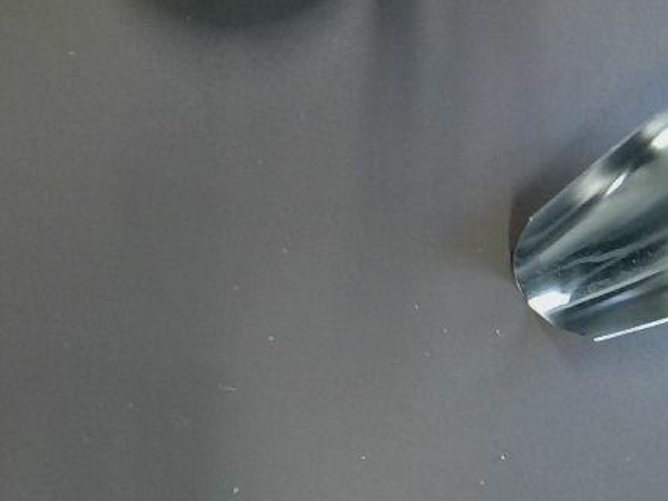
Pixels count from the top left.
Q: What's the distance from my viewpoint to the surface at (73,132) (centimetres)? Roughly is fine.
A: 35 cm.
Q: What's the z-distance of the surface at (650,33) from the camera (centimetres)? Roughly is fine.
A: 38 cm.
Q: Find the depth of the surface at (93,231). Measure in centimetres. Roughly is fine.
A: 35 cm.
